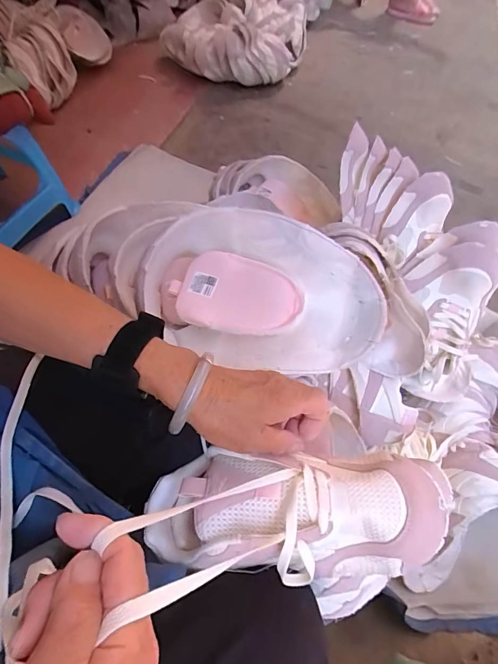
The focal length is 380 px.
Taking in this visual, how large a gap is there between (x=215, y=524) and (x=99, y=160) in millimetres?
1162

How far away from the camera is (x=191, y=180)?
1.11 metres

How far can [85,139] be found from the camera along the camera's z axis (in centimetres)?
116.0

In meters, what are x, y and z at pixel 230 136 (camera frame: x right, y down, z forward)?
(-0.061, -0.631, 1.239)

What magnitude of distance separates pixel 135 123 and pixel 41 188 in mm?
494

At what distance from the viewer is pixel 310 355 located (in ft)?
1.16

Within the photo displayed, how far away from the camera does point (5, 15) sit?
1.24m

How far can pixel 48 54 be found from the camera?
3.887 feet

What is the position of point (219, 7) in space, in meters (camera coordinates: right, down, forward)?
(-0.115, -1.266, 1.496)

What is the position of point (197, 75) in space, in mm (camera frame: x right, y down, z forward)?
(-177, -878, 1311)

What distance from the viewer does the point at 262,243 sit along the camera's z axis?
382 mm

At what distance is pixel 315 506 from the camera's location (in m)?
0.30

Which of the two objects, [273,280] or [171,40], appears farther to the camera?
[171,40]

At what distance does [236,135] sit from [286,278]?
1.02 metres

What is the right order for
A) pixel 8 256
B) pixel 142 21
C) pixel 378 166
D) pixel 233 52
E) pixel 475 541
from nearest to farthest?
pixel 8 256 < pixel 378 166 < pixel 475 541 < pixel 233 52 < pixel 142 21

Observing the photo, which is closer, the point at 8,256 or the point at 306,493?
the point at 8,256

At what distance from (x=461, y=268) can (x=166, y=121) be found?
1.02 m

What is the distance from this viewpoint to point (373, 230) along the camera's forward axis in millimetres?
596

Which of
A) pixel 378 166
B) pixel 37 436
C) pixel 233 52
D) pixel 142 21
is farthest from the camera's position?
pixel 142 21

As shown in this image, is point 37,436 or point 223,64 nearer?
point 37,436

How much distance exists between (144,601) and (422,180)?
1.944ft

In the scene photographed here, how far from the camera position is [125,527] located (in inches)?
7.84

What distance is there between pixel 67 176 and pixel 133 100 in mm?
370
